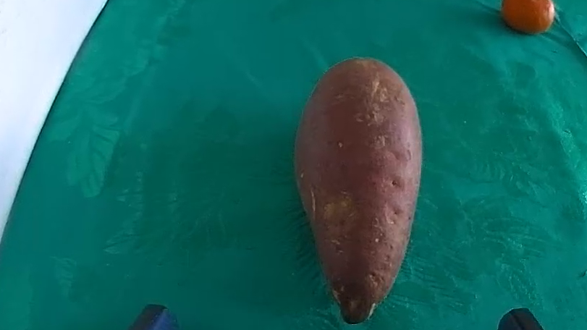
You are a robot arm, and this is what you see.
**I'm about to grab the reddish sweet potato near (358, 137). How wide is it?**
3.2 cm, roughly.

